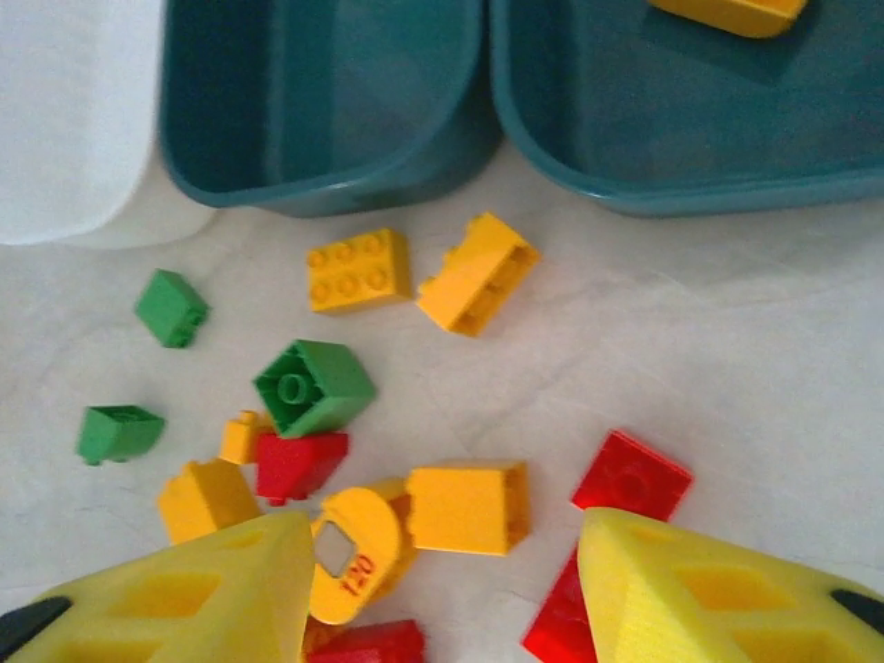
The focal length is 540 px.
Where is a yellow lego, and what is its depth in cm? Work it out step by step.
Pixel: (471, 504)
Opposite edges: (412, 507), (529, 507)
Apparent size = 529 - 412 = 117 px
Actual size ≈ 4.8 cm
Depth = focal length × actual size / apparent size = 540 × 4.8 / 117 = 22.2 cm
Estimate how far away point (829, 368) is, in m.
0.19
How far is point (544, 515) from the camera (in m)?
0.23
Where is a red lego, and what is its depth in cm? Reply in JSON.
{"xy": [630, 477], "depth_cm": 19.1}
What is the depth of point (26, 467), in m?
0.39
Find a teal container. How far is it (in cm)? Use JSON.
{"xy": [311, 107], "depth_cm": 29.7}
